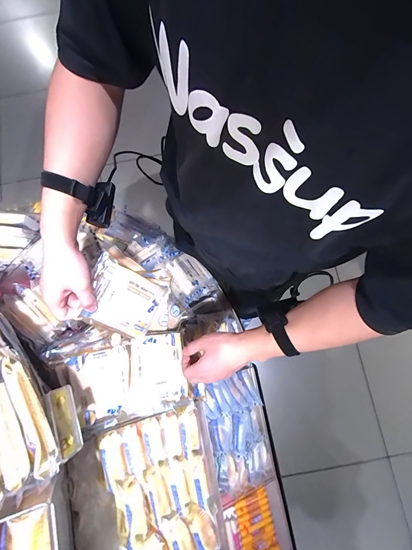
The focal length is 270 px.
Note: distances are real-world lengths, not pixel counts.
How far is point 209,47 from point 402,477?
5.684 feet

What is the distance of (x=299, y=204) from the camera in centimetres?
26.6

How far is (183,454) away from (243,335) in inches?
11.15

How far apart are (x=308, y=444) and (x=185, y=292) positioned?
1.31m

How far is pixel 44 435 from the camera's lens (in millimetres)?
279

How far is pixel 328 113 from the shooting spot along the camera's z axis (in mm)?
182

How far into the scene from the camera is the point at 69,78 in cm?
32.9

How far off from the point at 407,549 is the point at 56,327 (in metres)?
1.63

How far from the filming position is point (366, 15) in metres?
0.15

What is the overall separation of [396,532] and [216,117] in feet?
5.66

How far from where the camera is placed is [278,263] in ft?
1.38

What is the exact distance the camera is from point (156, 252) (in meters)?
0.78

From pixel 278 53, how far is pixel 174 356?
455mm

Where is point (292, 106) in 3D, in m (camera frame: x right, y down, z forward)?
(0.060, -0.118, 0.193)

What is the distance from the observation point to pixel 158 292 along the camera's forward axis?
504 millimetres

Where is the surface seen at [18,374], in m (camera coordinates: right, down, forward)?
(-0.190, 0.100, 0.278)

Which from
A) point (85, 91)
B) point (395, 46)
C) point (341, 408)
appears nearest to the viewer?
point (395, 46)

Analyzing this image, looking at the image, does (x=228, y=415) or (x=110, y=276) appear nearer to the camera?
(x=110, y=276)

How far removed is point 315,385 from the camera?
5.564 ft

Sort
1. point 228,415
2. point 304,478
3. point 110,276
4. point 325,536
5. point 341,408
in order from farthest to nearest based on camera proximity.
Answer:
point 341,408 > point 304,478 > point 325,536 > point 228,415 > point 110,276

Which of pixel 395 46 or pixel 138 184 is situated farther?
pixel 138 184

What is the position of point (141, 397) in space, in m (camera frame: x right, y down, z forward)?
(-0.116, 0.220, 0.492)

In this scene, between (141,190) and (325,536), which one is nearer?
(325,536)
